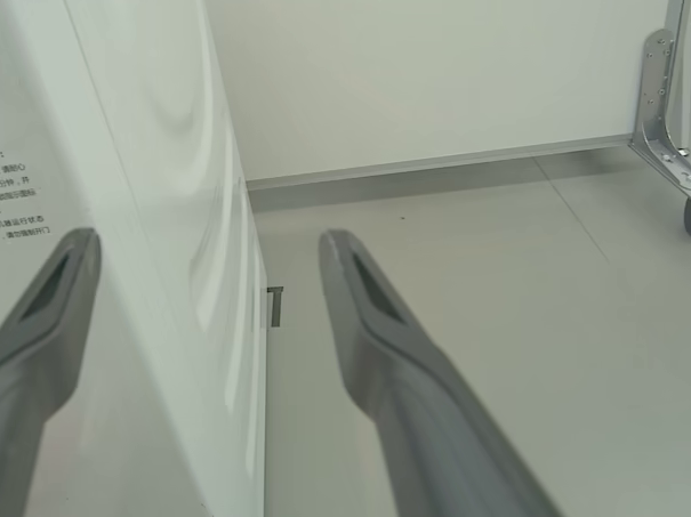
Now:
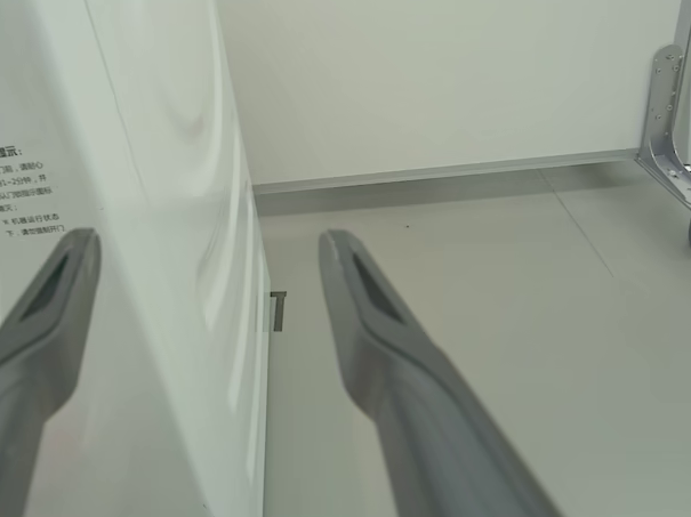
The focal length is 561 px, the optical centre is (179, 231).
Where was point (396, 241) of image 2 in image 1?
[392, 234]
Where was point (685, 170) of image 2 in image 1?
[679, 154]
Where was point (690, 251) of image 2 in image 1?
[686, 235]
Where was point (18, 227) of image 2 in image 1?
[3, 230]
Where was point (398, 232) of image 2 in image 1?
[393, 224]
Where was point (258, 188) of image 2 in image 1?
[252, 184]
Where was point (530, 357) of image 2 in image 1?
[528, 346]
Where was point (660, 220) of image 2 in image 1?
[656, 205]
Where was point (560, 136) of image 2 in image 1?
[553, 123]
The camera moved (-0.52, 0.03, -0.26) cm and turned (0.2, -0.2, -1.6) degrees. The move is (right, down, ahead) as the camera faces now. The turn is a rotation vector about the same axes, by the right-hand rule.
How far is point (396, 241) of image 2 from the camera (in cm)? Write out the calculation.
Match in image 1: (392, 234)
Lens distortion: small
With the camera's turn undone = (392, 234) rotated by (-0.2, 0.2, 1.6) degrees = (394, 242)
Disparity in x = 394 - 396 = -2 px, too small to triangulate
Depth: about 88.6 cm
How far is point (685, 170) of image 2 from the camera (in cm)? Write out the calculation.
Match in image 1: (679, 154)
Lens distortion: too large to triangulate
Depth: about 77.0 cm
